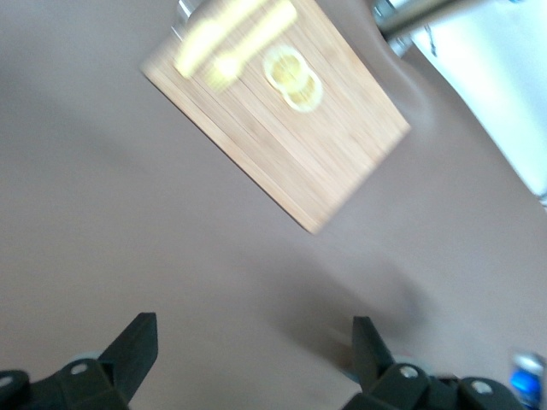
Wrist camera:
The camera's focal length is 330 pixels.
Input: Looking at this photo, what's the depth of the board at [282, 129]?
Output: 481 mm
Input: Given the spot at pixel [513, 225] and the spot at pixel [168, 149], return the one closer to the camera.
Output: The spot at pixel [168, 149]
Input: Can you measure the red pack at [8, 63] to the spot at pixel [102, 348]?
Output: Not in the image
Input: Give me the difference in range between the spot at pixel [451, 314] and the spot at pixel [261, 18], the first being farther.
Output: 219 mm
